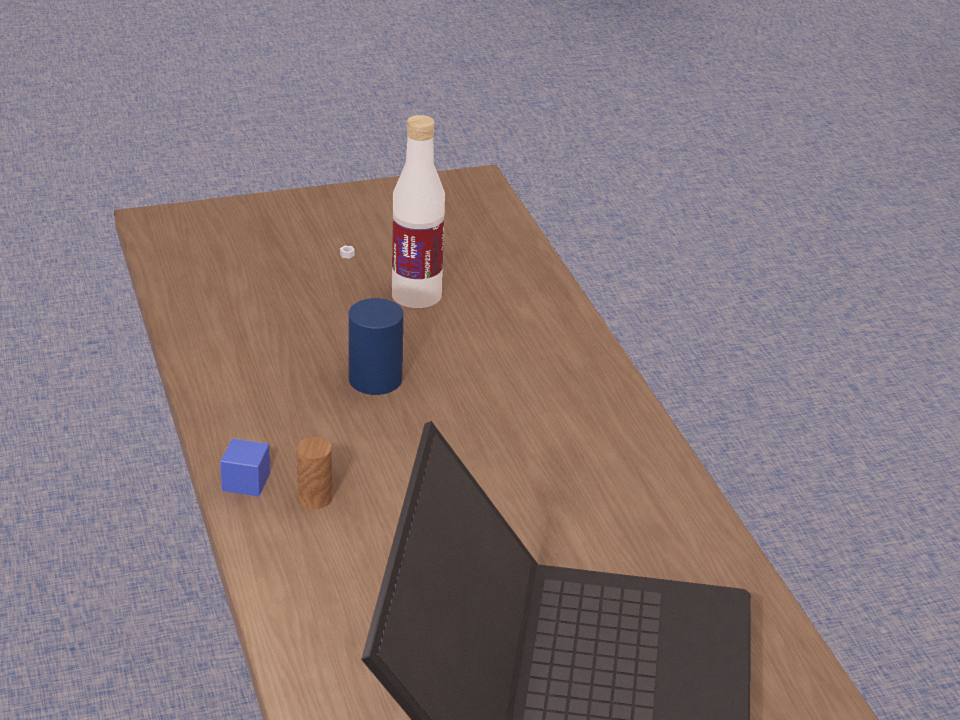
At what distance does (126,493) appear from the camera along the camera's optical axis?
9.414 feet

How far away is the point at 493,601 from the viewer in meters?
1.55

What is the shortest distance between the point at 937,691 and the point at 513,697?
4.102 feet

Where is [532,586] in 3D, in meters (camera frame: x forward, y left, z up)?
(1.639, -0.050, -0.215)

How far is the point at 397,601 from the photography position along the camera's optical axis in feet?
4.61

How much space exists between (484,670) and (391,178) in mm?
977

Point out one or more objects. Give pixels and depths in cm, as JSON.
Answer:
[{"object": "cube", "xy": [245, 467], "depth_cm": 173.4}, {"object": "bottle", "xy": [418, 221], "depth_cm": 198.7}]

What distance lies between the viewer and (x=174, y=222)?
219.5 centimetres

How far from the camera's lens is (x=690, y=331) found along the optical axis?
10.962ft

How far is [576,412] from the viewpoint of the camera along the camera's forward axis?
189.4 cm

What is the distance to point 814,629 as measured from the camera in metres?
1.62

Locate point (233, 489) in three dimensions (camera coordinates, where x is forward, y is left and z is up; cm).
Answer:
(175.3, 25.0, -13.1)

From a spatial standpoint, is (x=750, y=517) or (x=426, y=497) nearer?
(x=426, y=497)

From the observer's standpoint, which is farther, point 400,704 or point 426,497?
point 426,497

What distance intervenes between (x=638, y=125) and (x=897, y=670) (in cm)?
179.4

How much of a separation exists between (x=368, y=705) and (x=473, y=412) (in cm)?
44.9

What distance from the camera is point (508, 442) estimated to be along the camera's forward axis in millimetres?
1845

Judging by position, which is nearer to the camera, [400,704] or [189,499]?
[400,704]
